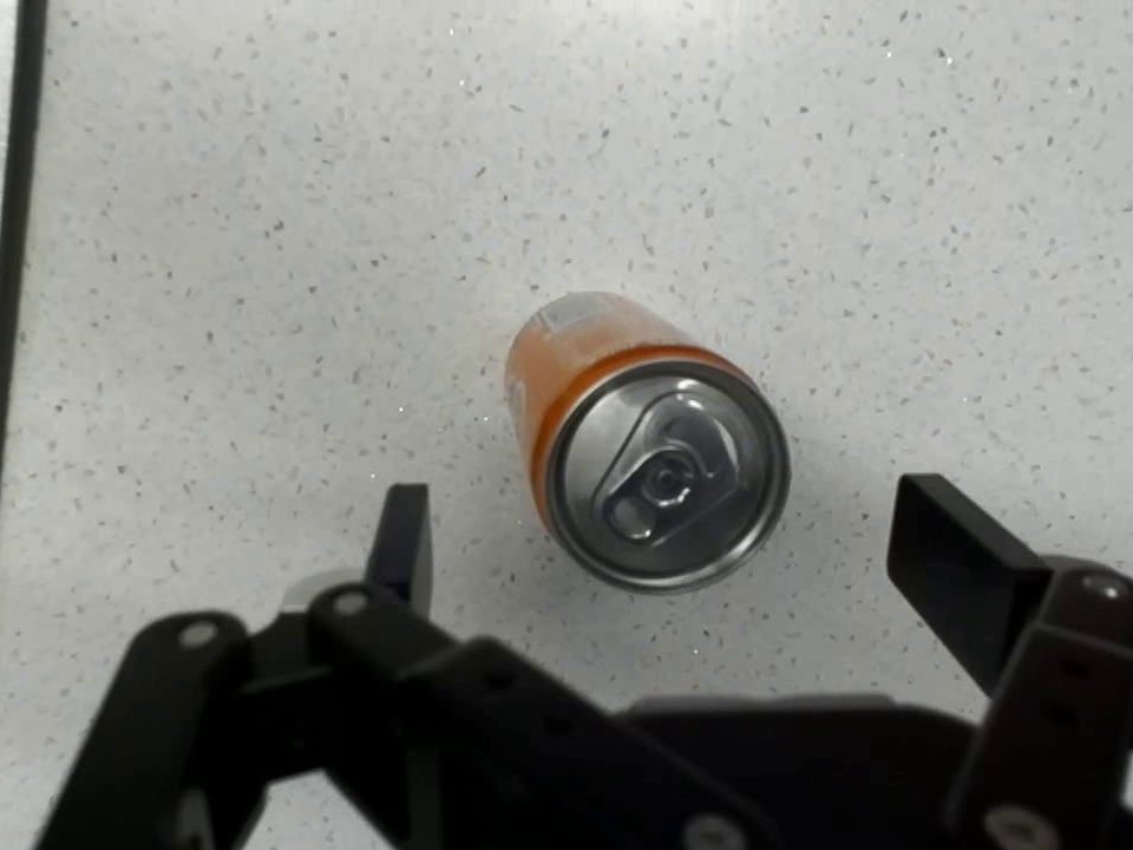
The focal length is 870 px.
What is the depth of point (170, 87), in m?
0.254
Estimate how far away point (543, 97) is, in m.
0.260
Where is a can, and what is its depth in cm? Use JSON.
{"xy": [647, 426], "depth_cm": 17.9}
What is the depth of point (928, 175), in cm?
27.1
